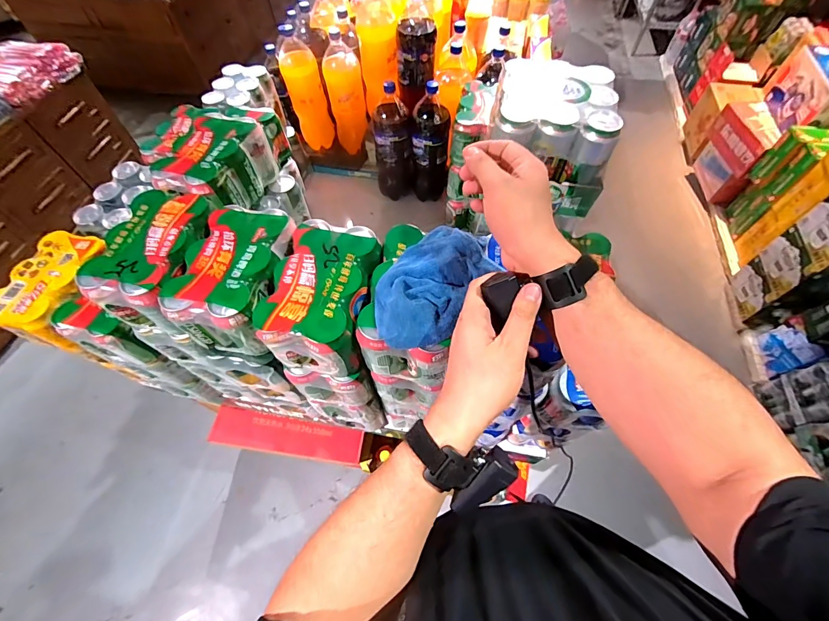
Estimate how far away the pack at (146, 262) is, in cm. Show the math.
Endpoints: (161, 190), (124, 322)
Physical size ~ 21.3 cm
Size in pixels = sqrt((161 - 124)**2 + (322 - 190)**2) = 137 px
Focal length ~ 370 px
Depth = focal length * physical size / size in pixels = 370 * 21.3 / 137 = 57.5 cm
